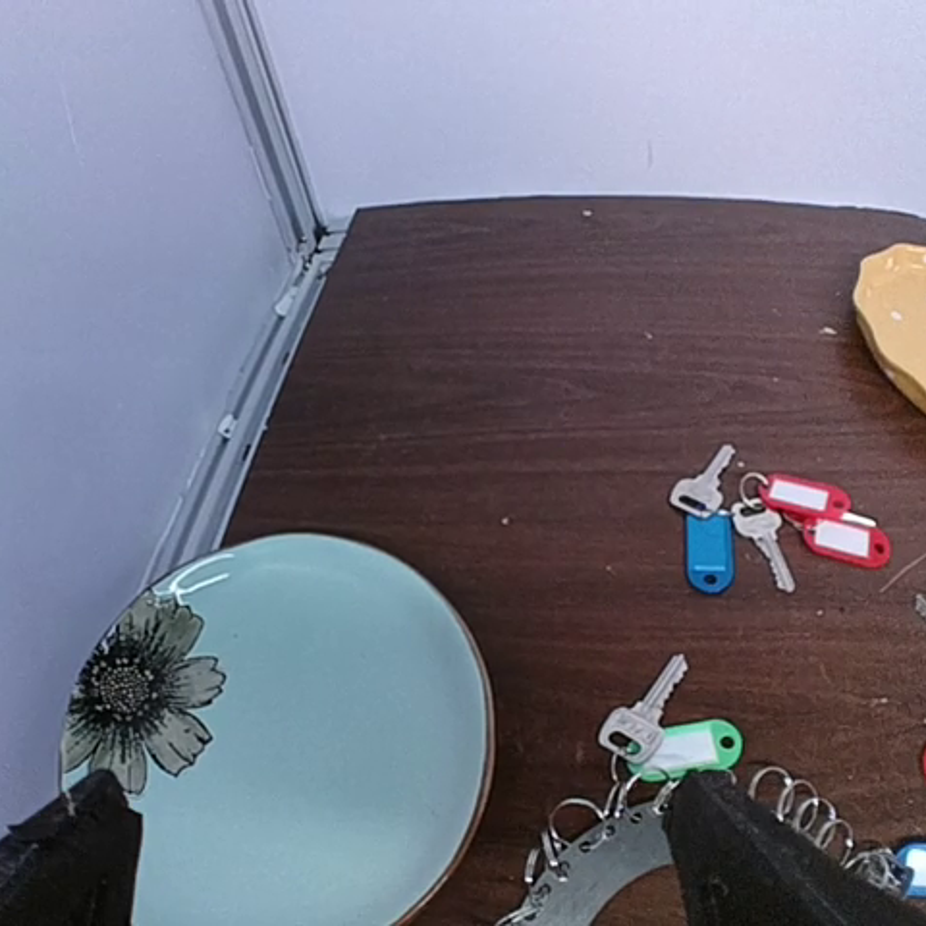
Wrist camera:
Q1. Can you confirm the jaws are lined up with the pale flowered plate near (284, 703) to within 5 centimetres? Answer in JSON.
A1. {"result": false}

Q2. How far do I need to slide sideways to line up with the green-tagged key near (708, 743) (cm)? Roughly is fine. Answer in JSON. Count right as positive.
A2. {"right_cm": 12}

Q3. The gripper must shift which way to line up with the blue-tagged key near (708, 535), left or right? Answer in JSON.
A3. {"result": "right"}

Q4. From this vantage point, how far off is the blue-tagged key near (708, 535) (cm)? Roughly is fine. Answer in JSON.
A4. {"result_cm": 29}

